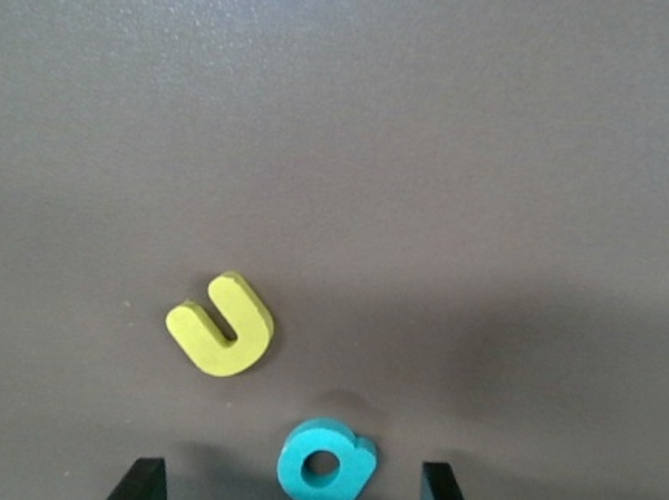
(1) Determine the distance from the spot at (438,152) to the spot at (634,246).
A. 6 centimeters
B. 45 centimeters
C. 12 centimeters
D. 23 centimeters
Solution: A
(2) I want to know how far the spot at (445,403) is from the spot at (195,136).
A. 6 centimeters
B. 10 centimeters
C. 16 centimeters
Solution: B
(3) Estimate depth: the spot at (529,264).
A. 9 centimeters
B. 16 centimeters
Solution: B
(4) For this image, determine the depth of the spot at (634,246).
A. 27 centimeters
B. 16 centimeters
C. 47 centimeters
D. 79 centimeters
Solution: B
